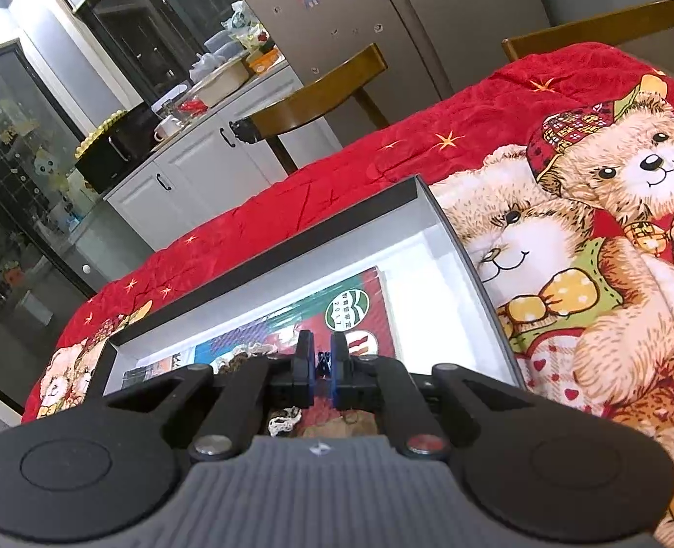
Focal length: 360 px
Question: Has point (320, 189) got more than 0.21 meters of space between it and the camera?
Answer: Yep

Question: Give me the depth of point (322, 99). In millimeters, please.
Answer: I'd estimate 861 millimeters.

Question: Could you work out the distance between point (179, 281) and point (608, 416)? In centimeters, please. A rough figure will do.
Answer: About 41 centimeters.

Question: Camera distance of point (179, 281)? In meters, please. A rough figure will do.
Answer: That's 0.40 meters.

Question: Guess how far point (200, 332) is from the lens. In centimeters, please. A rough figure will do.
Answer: About 28 centimeters.

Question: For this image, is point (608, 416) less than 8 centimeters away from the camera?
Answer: Nope

